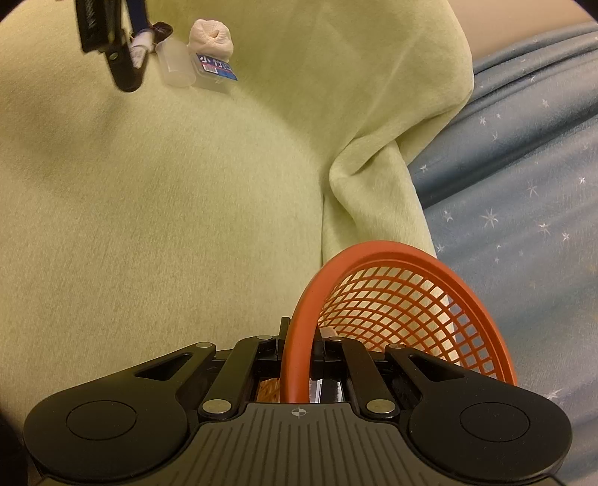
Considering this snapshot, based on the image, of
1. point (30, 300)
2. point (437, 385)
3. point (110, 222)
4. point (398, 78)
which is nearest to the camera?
point (437, 385)

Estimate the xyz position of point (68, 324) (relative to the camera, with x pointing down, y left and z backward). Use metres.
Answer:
(0.046, 0.151, -0.174)

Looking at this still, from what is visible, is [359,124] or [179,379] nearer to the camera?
[179,379]

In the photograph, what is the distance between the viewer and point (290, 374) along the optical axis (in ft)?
0.28

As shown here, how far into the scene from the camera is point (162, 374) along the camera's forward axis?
7.4 cm

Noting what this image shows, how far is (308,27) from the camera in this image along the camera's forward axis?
0.35 metres

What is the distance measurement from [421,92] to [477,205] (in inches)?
10.28

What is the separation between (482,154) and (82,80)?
0.71 m

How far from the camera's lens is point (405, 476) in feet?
0.12

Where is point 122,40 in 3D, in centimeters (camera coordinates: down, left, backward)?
(-15.2, 9.8, -12.9)

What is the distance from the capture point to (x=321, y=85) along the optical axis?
0.41 metres

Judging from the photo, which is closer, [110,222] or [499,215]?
[110,222]

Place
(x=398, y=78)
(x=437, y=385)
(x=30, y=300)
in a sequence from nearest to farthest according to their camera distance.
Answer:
(x=437, y=385)
(x=30, y=300)
(x=398, y=78)

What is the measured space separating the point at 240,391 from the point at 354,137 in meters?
0.49

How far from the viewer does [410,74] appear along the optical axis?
13.99 inches

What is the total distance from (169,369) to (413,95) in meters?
0.52

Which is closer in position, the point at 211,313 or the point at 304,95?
the point at 211,313

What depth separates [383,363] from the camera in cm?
8.2

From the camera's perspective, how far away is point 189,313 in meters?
0.27

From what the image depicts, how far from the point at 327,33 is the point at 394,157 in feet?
0.81

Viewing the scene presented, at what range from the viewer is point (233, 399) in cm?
6.0

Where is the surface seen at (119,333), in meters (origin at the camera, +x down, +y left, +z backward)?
(0.057, 0.121, -0.208)

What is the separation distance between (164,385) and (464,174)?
2.140 ft
